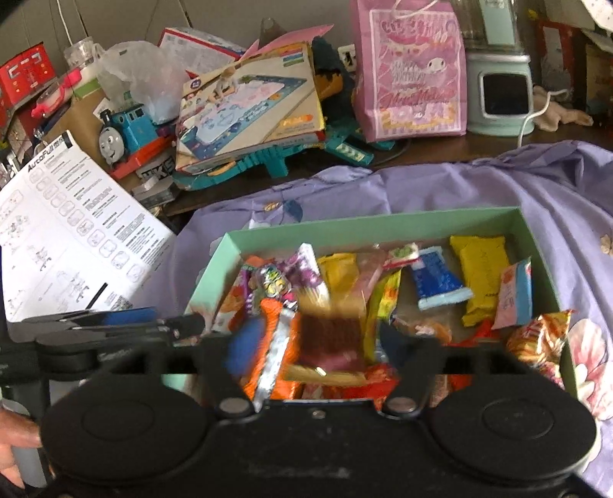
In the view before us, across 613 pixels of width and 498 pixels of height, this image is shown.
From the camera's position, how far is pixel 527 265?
8.54 inches

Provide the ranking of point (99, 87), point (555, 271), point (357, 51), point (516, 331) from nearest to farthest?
point (516, 331), point (555, 271), point (357, 51), point (99, 87)

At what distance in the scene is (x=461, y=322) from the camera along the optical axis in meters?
0.246

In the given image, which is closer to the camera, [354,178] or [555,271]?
[555,271]

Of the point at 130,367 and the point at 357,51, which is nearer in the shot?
the point at 130,367

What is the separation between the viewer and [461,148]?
1.525ft

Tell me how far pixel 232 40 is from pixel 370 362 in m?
0.936

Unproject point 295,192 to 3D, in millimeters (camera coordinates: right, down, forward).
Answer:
(-37, -105, 489)

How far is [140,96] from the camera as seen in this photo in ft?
1.771

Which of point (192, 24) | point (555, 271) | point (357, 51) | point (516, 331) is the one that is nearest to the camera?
point (516, 331)

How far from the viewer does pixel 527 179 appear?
0.361 metres

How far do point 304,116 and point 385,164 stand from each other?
0.560ft

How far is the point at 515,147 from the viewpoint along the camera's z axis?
1.383 ft

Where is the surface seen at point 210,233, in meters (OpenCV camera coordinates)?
(-0.194, -0.034, 0.495)

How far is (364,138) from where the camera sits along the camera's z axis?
51.8 centimetres

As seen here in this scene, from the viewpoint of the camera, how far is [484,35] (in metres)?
0.333

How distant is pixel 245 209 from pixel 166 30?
65.8 cm

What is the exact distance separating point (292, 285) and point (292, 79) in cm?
40.7

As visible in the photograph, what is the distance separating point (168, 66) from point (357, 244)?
65.9 centimetres

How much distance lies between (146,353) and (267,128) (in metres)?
0.491

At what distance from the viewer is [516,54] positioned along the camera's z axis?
0.333 m

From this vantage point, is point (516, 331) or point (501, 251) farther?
point (501, 251)

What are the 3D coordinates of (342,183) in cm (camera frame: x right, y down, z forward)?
(4.4, -11.8, 47.6)
